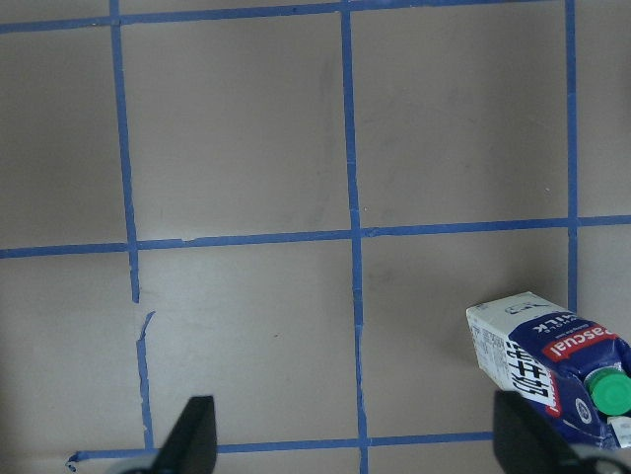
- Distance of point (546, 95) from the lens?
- 48.7cm
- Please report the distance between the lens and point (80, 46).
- 48.2cm
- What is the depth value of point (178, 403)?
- 52.0cm
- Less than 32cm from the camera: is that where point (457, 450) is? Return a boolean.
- false
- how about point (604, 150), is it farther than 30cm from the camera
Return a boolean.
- true
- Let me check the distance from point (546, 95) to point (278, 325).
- 38.1cm
